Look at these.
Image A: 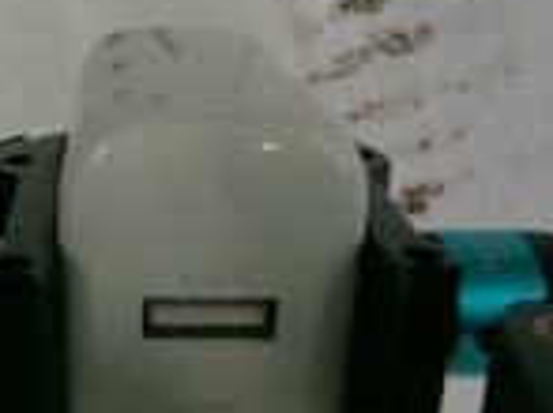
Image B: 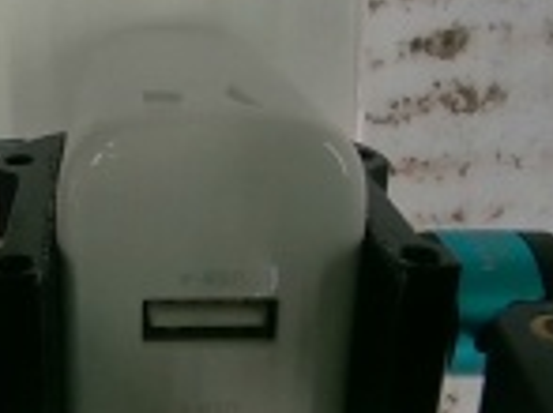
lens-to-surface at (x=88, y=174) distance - 78 millimeters
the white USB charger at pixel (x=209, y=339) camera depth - 86 millimeters
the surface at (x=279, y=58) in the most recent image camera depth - 123 millimeters
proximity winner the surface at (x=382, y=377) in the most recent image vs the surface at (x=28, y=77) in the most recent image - the surface at (x=382, y=377) in the most recent image
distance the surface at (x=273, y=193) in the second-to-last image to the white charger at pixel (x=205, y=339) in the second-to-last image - 17 millimeters
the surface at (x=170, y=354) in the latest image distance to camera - 86 millimeters
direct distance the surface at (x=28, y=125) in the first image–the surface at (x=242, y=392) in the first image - 84 millimeters
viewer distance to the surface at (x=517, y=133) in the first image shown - 190 millimeters
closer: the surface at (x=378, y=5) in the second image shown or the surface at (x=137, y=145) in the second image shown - the surface at (x=137, y=145) in the second image shown
